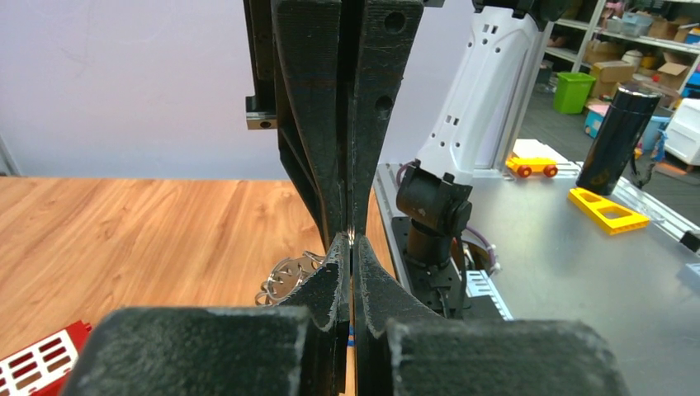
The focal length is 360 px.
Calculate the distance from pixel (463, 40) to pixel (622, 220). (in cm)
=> 43.4
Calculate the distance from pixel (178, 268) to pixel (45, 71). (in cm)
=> 46.3
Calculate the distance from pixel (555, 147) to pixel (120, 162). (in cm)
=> 304.7
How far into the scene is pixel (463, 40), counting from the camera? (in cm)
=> 66.5
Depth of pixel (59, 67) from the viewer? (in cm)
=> 61.9
